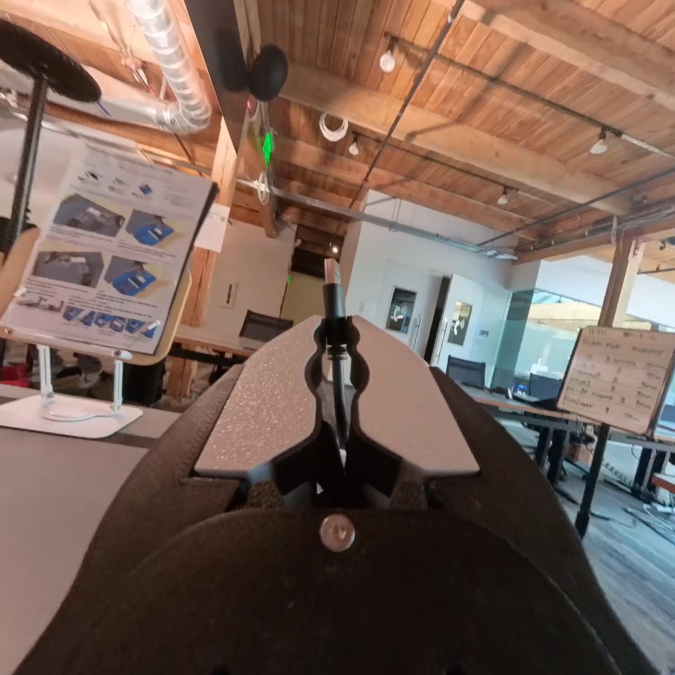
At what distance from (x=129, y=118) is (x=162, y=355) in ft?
12.199

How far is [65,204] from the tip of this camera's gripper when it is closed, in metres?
0.782

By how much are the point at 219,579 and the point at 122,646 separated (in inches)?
0.50

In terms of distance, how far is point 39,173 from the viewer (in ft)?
13.213

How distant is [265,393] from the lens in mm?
84

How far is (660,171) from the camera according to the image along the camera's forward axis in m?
3.085

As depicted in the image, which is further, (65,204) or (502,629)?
(65,204)

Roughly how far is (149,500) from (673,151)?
15.437 feet

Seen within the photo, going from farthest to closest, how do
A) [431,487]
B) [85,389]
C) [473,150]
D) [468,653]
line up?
[473,150], [85,389], [431,487], [468,653]

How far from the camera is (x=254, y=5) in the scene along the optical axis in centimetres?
223.9

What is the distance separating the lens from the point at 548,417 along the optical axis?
87.74 inches

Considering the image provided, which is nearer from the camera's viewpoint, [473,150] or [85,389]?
[85,389]

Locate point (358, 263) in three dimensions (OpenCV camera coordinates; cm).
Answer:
(35.8, -128.7, 492.5)

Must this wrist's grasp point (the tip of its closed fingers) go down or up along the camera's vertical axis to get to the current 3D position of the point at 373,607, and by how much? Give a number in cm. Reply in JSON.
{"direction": "down", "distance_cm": 4.8}

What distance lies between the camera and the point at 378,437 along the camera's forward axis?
72mm

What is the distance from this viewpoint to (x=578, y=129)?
110.18 inches

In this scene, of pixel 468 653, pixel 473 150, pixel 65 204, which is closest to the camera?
pixel 468 653

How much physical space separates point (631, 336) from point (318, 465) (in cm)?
127.0

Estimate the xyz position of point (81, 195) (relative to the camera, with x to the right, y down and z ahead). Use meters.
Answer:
(-0.550, -0.304, 0.608)

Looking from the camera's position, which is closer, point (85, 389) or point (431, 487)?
point (431, 487)

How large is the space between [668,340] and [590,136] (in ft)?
10.667

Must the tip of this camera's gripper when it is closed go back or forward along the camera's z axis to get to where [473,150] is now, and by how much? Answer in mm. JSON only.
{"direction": "forward", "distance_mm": 2949}

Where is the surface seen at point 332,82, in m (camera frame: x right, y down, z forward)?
(-0.054, -2.525, 2.808)

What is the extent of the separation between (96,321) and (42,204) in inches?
213.49

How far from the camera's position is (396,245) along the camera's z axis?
196.00 inches

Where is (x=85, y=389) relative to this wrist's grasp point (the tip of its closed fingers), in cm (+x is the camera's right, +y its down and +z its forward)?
(-207.2, 43.5, 218.8)

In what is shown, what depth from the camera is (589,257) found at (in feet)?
15.970
